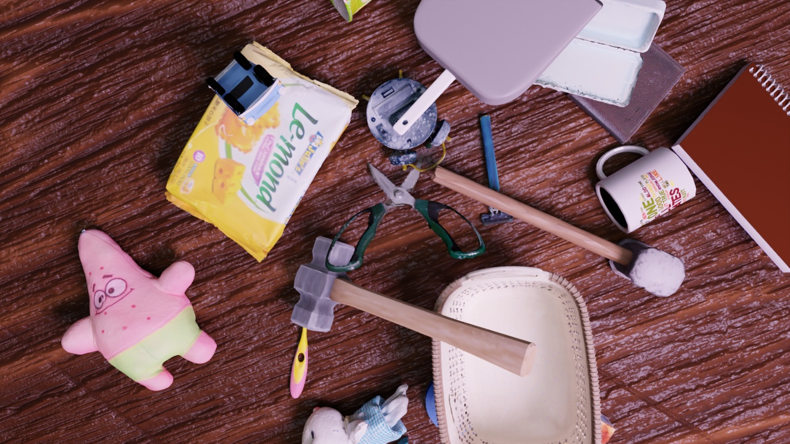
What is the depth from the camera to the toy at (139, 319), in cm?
74.8
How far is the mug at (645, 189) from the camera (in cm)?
71.8
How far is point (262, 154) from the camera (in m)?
0.693
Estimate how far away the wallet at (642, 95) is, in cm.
72.0
